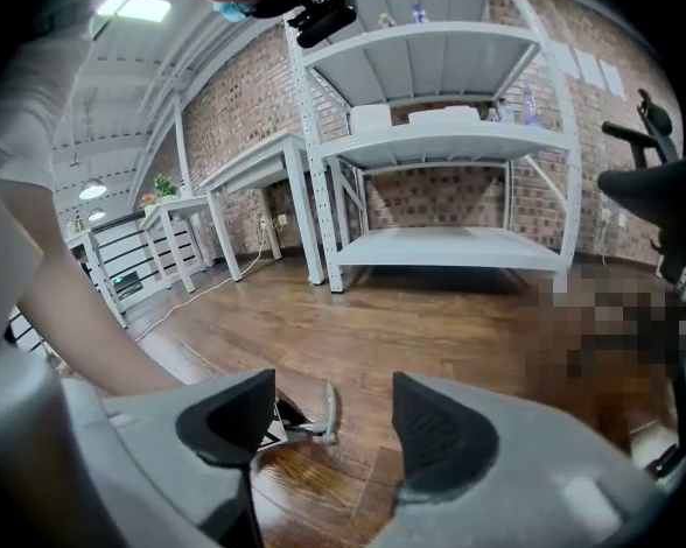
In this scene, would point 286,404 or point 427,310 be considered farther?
point 427,310

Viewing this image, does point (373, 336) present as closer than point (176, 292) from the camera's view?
Yes

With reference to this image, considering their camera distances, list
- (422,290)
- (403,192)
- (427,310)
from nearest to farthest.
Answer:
(427,310)
(422,290)
(403,192)

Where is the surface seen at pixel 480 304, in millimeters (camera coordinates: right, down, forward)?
(499, 106, 548)

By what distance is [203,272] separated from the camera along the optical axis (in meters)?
1.764

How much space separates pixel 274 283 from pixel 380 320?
705 mm

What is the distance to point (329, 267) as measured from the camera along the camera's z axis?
2.446 ft

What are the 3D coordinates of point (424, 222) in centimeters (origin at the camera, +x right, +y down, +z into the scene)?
(53.0, -34.2, 108.6)

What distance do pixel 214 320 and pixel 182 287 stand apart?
113.6cm

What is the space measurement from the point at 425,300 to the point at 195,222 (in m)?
2.617

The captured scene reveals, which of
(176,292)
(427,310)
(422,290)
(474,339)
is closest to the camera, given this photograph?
(474,339)

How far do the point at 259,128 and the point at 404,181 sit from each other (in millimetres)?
1301

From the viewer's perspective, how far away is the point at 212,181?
0.876 meters

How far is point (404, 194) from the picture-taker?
1.064 m

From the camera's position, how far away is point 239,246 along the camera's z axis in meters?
1.829

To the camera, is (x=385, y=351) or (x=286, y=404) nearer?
(x=286, y=404)

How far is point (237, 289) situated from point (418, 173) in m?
1.356

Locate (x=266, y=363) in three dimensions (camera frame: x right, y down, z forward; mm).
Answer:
(-216, 253, 438)

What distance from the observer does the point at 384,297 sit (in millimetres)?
697

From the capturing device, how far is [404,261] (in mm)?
625

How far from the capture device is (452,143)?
20.40 inches

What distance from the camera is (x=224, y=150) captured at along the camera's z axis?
1399 mm

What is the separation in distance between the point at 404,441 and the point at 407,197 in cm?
121.5
